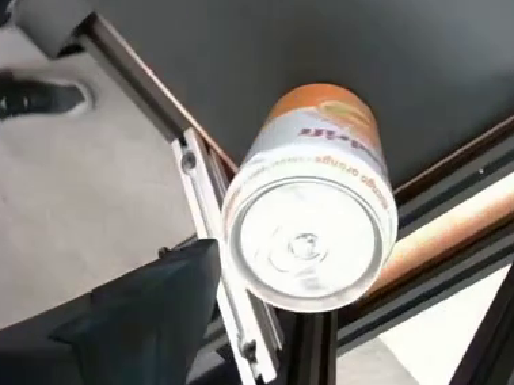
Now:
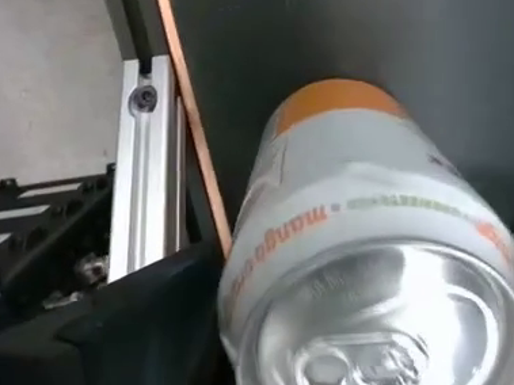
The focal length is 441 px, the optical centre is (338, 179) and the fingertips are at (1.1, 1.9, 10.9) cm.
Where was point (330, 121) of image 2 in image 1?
[268, 127]
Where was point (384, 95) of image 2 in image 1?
[326, 87]
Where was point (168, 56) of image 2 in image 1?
[191, 127]
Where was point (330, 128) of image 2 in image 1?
[263, 135]
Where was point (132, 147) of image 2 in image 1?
[193, 194]
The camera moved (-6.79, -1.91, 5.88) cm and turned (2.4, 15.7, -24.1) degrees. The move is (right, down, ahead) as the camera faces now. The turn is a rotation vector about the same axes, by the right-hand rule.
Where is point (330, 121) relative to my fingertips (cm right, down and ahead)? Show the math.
Same point in image 1: (268, 127)
Lens distortion: small
Corrected for the turn = (268, 127) rotated by (-2.4, -15.7, 24.1) degrees = (166, 90)
Shift in x = 166 - 330 = -164 px
Pixels from centre = 166 - 338 = -172 px
Depth = (focal length * move right - pixels from centre * move ahead) / shift = (441 * (-6.79) - (-172) * 5.88) / (-164) = (-2994.39 - (-1011.36)) / (-164) = -1983.03 / (-164) = 12.1 cm
Right of the camera = (x - centre x) * depth / focal length = (330 - 338) * 12.1 / 441 = -0.2 cm
Down from the camera = (y - centre y) * depth / focal length = (121 - 179) * 12.1 / 441 = -1.6 cm
Offset = (right, down, depth) - fingertips = (-0.2, -1.6, 12.1) - (1.1, 1.9, 10.9) = (-1.3, -3.5, 1.2) cm
Is that point where the fingertips would close? no
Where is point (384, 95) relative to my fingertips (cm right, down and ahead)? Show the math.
Same point in image 1: (326, 87)
Lens distortion: small
Corrected for the turn = (326, 87) rotated by (-2.4, -15.7, 24.1) degrees = (242, 81)
Shift in x = 242 - 384 = -142 px
Pixels from centre = 242 - 338 = -96 px
Depth = (focal length * move right - pixels from centre * move ahead) / shift = (441 * (-6.79) - (-96) * 5.88) / (-142) = (-2994.39 - (-564.48)) / (-142) = -2429.91 / (-142) = 17.1 cm
Right of the camera = (x - centre x) * depth / focal length = (384 - 338) * 17.1 / 441 = 1.8 cm
Down from the camera = (y - centre y) * depth / focal length = (95 - 179) * 17.1 / 441 = -3.3 cm
Offset = (right, down, depth) - fingertips = (1.8, -3.3, 17.1) - (1.1, 1.9, 10.9) = (0.7, -5.2, 6.2) cm
Is that point where the fingertips would close? no
